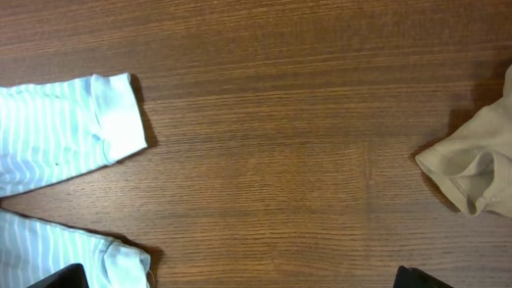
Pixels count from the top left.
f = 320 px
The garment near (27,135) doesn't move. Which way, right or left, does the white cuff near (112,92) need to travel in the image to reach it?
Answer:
left
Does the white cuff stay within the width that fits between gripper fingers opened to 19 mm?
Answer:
no
